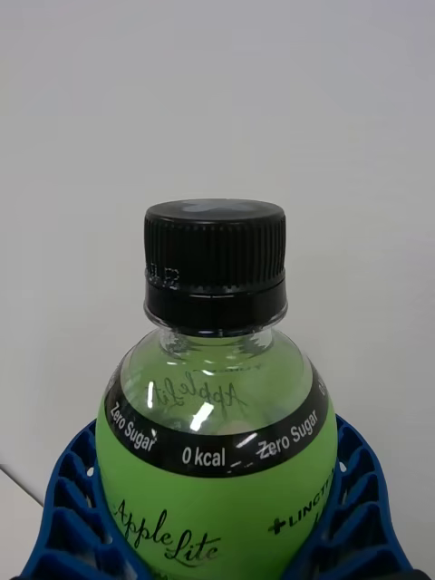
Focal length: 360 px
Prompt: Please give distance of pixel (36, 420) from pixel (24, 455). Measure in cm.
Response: 9.7

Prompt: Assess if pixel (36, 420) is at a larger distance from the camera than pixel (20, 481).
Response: No.

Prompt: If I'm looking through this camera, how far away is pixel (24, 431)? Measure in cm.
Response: 47.9

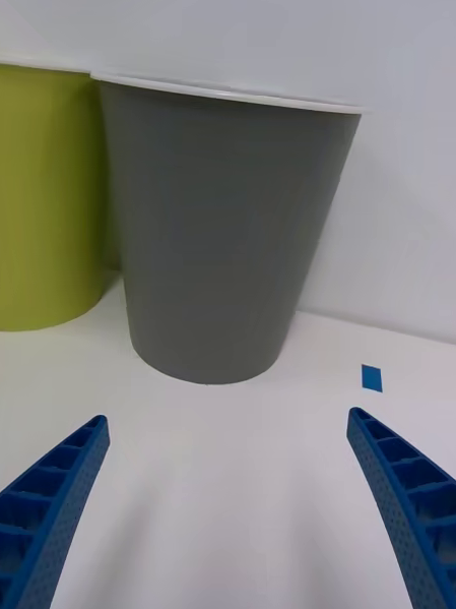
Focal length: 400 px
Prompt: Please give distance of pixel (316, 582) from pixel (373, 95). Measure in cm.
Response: 38.0

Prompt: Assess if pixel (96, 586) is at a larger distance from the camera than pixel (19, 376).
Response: No.

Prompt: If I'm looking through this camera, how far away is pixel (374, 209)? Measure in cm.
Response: 41.2

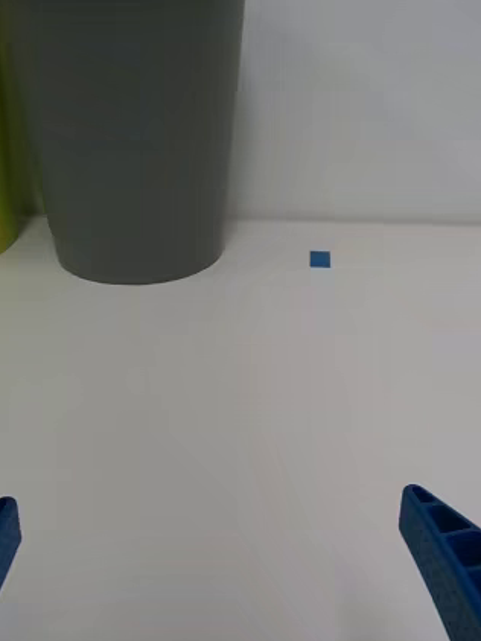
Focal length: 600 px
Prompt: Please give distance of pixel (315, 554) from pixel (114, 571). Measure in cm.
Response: 8.9

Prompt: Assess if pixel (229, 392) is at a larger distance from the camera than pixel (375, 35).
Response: No.

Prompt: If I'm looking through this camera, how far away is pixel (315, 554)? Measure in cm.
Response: 26.5

